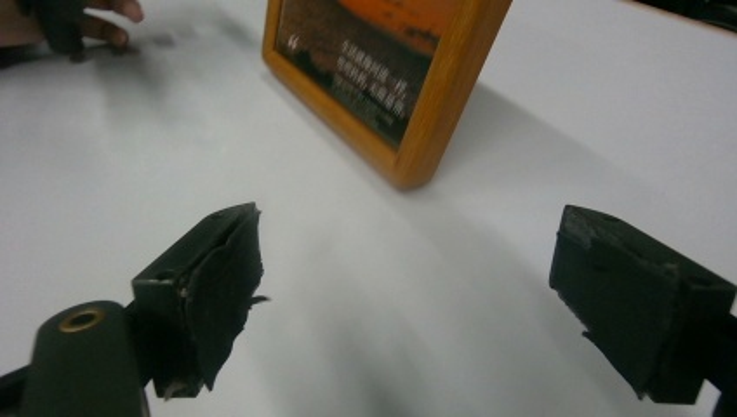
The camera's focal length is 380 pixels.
<question>How far is the point at x=529, y=211 located from the point at x=249, y=346 (cm)?</question>
<answer>14.4 centimetres</answer>
<question>How far is the point at x=268, y=91 located from the point at x=567, y=350 (cm)?</question>
<answer>23.9 centimetres</answer>
<question>How far is the point at x=466, y=66 located from the point at x=454, y=285 (cm)?</question>
<answer>9.4 centimetres</answer>
<question>Is the gap between the camera and the point at x=454, y=285 smaller than 21 centimetres? True or false?</question>
<answer>true</answer>
